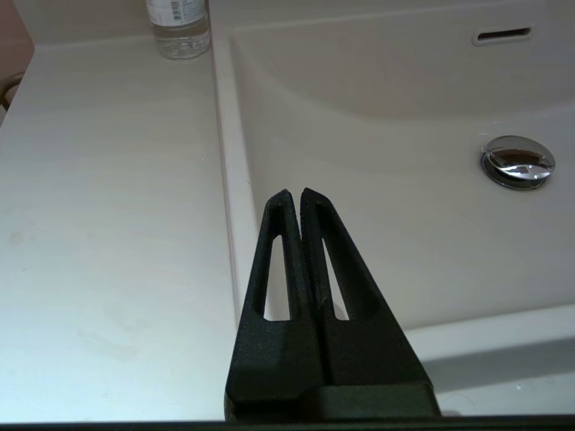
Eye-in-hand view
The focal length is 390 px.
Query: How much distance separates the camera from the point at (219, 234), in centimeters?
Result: Approx. 31.2 cm.
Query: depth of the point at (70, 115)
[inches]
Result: Approx. 15.7 in.
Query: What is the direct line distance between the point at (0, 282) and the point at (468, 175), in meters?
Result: Approx. 0.454 m.
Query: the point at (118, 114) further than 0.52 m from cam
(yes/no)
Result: No.
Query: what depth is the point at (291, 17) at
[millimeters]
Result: Approx. 395 mm.
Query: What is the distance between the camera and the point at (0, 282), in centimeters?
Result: Approx. 28.6 cm.
